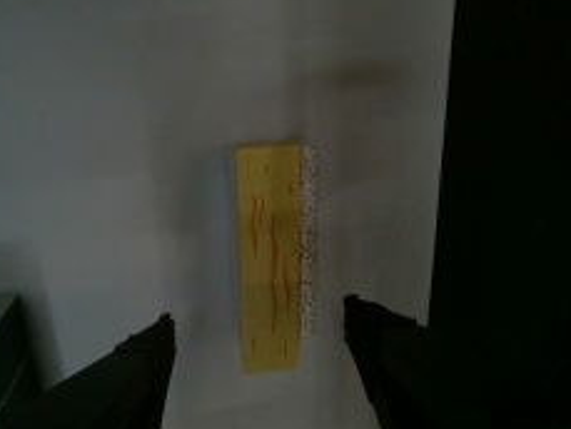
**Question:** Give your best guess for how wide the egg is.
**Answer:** around 0.026 m

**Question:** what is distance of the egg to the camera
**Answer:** around 0.164 m

